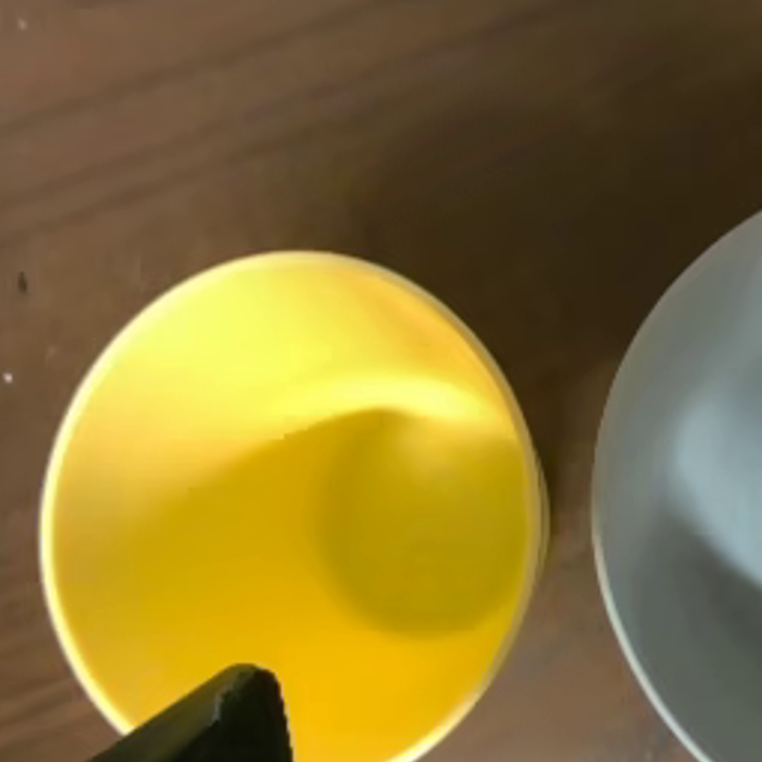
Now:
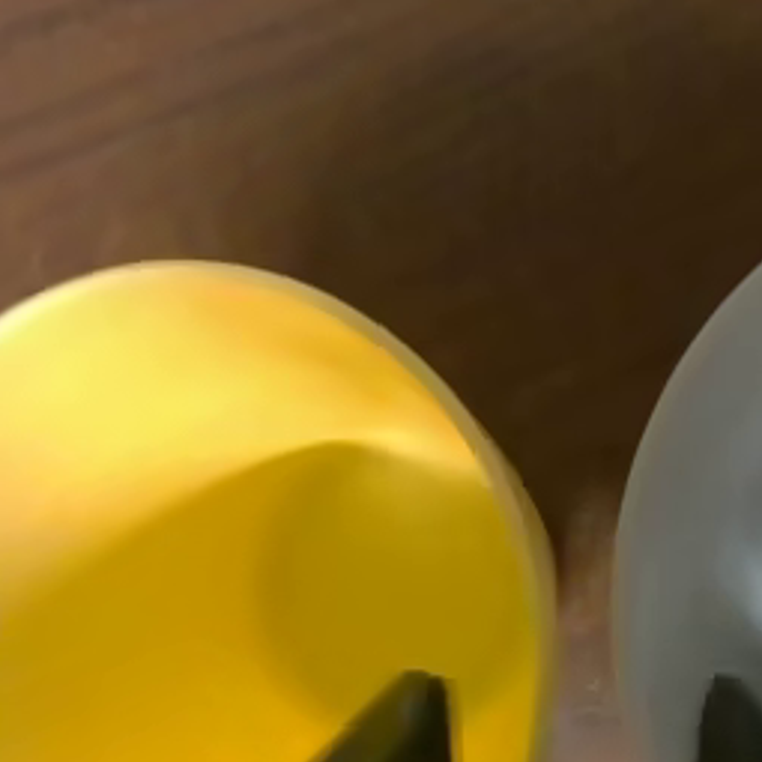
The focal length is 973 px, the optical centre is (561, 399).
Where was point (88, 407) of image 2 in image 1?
[219, 362]
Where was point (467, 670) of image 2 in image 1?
[480, 581]
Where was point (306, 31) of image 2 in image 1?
[352, 90]
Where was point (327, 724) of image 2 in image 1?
[373, 629]
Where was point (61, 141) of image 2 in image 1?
[156, 177]
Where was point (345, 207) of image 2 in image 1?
[384, 227]
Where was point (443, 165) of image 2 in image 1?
[462, 194]
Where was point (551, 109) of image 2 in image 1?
[546, 149]
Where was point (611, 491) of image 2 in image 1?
[594, 445]
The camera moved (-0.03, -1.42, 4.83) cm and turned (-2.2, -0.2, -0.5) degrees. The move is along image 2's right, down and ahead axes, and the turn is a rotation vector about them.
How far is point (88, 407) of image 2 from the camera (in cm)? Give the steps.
In image 1: (219, 362)
Lens distortion: small
Corrected for the turn = (219, 362) rotated by (2.2, 0.2, 0.5) degrees = (223, 322)
Parallax in x = 223 − 88 = 135 px
Pixels from centre = 223 − 561 = -338 px
Depth = (focal length × move right − pixels from centre × move ahead) / parallax = (973 × (-0.03) − (-338) × 4.83) / 135 = (-29.19 − (-1632.54)) / 135 = 1603.35 / 135 = 11.9 cm
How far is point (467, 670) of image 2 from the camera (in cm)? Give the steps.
In image 1: (480, 581)
Lens distortion: small
Corrected for the turn = (480, 581) rotated by (2.2, 0.2, 0.5) degrees = (483, 542)
Parallax in y = 542 − 670 = -128 px
Pixels from centre = 542 − 399 = 143 px
Depth = (focal length × move down − pixels from centre × move ahead) / parallax = (973 × (-1.42) − 143 × 4.83) / (-128) = (-1381.66 − 690.69) / (-128) = -2072.35 / (-128) = 16.2 cm
